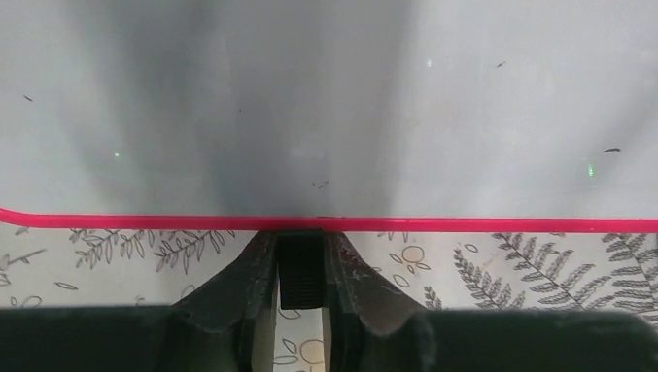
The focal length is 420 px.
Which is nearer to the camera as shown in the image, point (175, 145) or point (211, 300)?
point (211, 300)

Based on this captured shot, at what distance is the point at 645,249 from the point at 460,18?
0.11 m

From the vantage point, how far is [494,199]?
0.16 metres

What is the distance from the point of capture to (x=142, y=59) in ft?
0.49

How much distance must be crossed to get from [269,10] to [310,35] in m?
0.02

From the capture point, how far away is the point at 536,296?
160mm

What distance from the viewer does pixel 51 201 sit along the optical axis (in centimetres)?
15.1

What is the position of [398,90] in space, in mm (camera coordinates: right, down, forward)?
(25, -35, 155)

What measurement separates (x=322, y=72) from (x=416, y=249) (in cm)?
7.4

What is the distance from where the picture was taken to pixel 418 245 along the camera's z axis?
158 millimetres

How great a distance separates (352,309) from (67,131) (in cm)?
13.1

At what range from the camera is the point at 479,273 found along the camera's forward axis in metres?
0.16

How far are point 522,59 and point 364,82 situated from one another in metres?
0.06

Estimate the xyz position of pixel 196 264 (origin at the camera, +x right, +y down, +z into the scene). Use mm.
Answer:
(-49, 29, 154)

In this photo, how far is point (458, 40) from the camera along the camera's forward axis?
15.5 centimetres

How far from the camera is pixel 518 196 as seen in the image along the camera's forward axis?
0.522ft

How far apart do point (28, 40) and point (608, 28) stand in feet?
0.70

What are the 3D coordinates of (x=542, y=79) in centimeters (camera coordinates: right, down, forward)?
(7.9, -4.0, 15.7)

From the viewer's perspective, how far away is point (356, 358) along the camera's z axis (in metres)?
0.05

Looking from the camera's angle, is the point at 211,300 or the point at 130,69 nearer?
the point at 211,300
